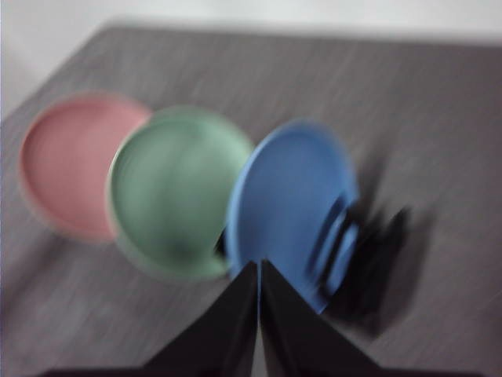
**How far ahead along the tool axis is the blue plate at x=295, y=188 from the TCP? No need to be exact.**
227 millimeters.

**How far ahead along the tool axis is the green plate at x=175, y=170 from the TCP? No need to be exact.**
299 millimeters.

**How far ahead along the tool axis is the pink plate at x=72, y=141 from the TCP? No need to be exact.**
370 millimeters.

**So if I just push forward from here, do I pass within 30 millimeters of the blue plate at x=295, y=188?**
No.

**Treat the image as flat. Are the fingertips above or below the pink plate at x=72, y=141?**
Below.

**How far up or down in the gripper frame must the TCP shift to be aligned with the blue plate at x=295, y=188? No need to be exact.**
Down: 57 millimeters.

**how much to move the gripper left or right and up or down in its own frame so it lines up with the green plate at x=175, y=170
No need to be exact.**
Left: 99 millimeters; down: 63 millimeters.

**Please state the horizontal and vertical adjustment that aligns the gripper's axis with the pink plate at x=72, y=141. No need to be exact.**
Left: 252 millimeters; down: 45 millimeters.

